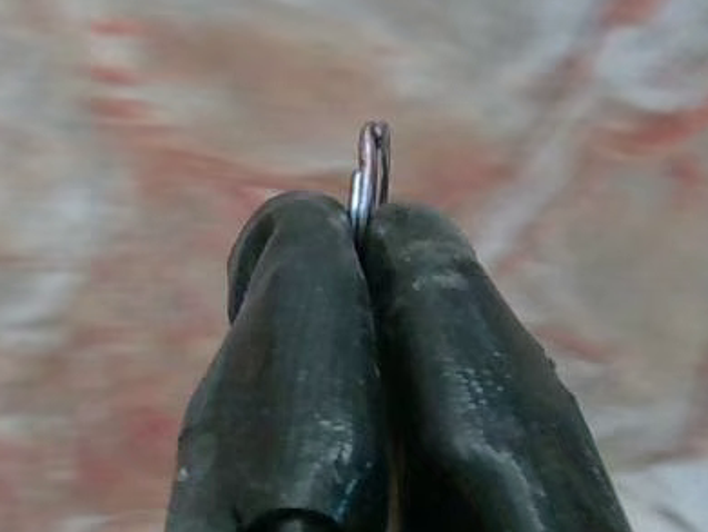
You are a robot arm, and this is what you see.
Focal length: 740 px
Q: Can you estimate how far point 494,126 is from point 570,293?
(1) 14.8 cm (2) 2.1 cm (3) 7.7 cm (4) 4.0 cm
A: 1
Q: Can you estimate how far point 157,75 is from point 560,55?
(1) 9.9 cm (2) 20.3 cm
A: 2
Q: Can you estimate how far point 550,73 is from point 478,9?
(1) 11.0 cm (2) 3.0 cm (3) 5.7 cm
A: 3
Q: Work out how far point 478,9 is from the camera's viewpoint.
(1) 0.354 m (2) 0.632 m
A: 1
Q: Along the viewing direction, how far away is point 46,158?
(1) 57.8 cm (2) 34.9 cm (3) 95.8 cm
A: 2
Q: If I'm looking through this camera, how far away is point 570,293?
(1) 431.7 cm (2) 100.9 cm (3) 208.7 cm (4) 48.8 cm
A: 4
